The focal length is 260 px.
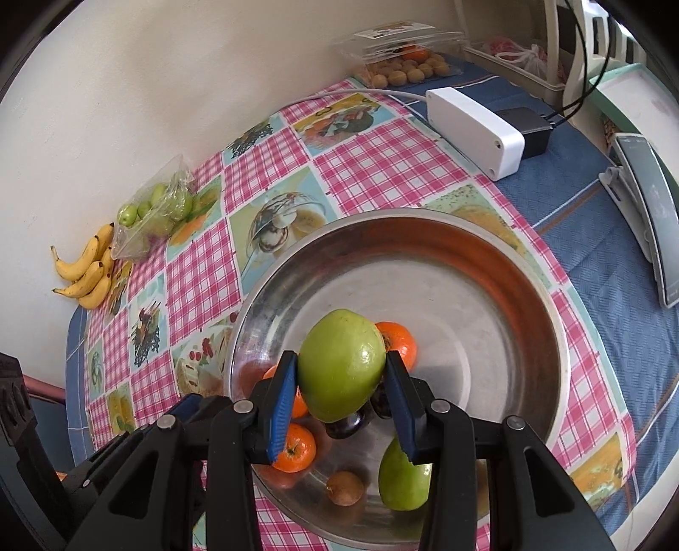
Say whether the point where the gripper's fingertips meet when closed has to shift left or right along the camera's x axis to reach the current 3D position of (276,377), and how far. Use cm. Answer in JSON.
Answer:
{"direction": "left", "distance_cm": 2.5}

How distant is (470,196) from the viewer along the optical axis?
19.0 cm

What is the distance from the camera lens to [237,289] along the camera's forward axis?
0.24 meters

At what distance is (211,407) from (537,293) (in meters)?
0.20

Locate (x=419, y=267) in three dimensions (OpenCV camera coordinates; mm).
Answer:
(59, -18, 182)

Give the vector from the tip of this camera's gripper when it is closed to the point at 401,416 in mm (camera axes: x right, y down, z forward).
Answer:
(20, 6, -50)

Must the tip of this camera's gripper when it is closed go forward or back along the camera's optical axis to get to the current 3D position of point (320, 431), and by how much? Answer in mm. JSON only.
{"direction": "forward", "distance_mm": 40}

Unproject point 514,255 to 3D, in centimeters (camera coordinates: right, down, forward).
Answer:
(10.7, -2.2, 13.2)

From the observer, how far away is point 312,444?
0.500ft

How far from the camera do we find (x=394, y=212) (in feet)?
0.56

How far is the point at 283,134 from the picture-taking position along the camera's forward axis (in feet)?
1.05

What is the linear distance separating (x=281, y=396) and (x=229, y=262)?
210 mm

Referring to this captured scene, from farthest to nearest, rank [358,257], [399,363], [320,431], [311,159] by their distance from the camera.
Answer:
[311,159]
[358,257]
[320,431]
[399,363]

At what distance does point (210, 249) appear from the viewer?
0.28m

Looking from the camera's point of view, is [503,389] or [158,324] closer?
[503,389]

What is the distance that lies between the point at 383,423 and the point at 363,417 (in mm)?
19

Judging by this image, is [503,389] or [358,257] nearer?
[503,389]

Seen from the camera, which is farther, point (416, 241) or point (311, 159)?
point (311, 159)

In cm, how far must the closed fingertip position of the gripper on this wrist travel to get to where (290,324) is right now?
8.4

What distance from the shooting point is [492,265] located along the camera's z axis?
14.6 cm

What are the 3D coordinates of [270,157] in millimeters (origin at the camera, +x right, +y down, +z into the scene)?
(-90, -177, 301)

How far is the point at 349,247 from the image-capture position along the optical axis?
0.633 ft

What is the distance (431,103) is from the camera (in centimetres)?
20.3

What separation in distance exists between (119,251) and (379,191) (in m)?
0.38

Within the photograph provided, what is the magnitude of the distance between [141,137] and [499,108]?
1.770 feet

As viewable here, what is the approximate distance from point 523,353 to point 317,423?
150 mm

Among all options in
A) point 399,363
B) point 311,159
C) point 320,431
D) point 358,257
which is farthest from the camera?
point 311,159
